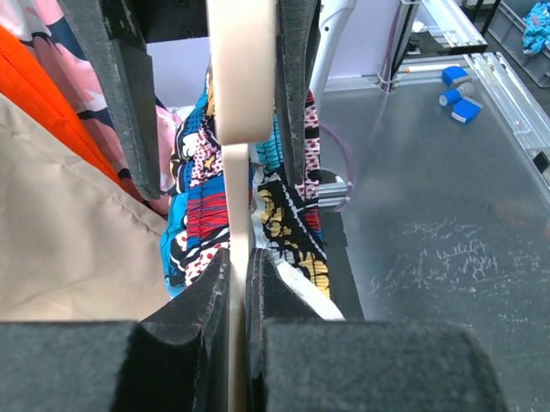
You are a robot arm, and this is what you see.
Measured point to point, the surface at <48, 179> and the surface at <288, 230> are 24 cm apart.
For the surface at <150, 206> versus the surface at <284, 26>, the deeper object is the surface at <150, 206>.
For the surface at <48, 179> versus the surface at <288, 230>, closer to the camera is the surface at <288, 230>.
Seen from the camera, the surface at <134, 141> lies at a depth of 12 cm.
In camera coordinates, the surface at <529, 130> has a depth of 75 cm.
